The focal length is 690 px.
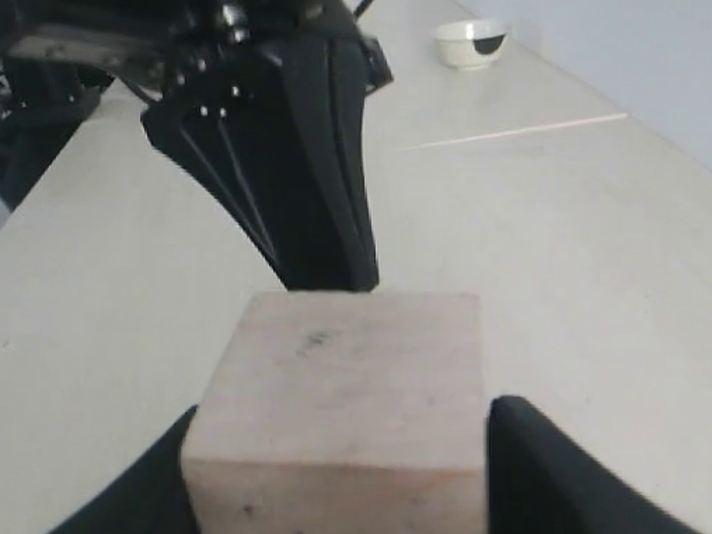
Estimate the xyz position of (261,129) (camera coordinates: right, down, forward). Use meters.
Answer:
(-0.025, -0.036, 0.180)

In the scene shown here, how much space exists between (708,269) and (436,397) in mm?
493

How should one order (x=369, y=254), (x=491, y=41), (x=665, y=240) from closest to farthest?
(x=369, y=254) → (x=665, y=240) → (x=491, y=41)

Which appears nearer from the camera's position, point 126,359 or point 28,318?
point 126,359

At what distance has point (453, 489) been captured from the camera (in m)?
0.090

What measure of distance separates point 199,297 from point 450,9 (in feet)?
3.603

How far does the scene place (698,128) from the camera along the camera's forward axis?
26.53 inches

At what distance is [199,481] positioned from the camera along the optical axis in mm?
96

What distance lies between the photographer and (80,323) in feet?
1.817

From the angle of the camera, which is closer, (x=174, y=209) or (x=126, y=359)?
(x=126, y=359)

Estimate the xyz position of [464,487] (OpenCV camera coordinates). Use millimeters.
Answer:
(14, 28, 90)

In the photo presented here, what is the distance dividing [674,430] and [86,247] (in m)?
0.534

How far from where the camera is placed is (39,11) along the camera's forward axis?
0.138 metres

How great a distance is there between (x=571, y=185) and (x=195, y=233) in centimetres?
36.6

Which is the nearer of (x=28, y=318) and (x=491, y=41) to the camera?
(x=28, y=318)

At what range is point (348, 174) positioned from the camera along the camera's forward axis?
0.185 m

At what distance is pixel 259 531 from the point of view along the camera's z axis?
0.323 feet

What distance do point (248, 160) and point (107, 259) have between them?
504mm

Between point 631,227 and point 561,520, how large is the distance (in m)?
0.540

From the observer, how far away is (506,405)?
0.113 metres

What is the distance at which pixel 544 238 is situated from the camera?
0.589 metres

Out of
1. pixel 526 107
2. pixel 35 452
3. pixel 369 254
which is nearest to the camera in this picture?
pixel 369 254

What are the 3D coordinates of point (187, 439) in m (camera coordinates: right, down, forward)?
(-0.024, 0.025, 0.101)
